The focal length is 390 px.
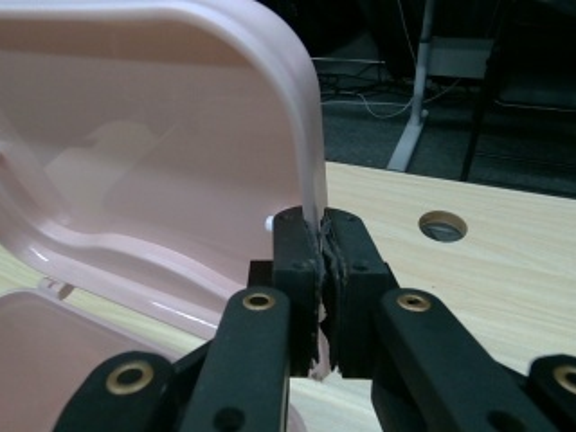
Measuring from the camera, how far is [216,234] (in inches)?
7.33

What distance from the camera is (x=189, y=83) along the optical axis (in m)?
0.123

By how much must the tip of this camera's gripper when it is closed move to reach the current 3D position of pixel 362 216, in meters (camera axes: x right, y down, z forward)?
(0.077, -0.005, 0.331)

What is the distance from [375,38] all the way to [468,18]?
429 mm

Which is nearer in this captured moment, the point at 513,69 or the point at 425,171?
the point at 513,69

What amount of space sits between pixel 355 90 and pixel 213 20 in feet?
6.836

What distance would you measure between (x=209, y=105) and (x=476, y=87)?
6.737ft

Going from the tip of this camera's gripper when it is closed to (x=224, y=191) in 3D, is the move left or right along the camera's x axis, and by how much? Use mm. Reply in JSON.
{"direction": "left", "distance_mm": 33}

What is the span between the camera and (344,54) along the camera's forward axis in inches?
83.10

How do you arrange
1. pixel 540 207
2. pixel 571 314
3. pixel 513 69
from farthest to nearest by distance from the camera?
pixel 513 69 > pixel 540 207 > pixel 571 314

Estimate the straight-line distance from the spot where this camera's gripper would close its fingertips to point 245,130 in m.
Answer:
0.043

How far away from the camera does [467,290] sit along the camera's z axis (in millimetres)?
359

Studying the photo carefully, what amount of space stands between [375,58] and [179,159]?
7.010 ft

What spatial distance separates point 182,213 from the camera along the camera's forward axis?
0.188m

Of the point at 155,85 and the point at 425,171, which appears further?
the point at 425,171

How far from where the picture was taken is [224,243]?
0.614ft

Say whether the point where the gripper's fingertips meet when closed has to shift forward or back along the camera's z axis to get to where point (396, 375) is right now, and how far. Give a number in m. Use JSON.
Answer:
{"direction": "back", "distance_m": 0.043}

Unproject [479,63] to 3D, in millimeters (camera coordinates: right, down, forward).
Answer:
(691, -549, 1417)

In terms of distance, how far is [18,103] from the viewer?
0.173m

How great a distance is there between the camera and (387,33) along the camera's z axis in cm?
181.9

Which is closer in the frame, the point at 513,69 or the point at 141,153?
the point at 141,153

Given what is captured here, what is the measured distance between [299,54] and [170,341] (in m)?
0.310

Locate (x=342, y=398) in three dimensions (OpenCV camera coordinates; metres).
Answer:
(0.041, 0.139, 0.297)

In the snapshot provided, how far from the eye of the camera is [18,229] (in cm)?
23.9

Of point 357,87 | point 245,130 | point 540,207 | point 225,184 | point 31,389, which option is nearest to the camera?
point 245,130

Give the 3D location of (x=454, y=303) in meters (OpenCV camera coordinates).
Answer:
(0.148, 0.078, 0.350)

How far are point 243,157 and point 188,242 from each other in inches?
3.19
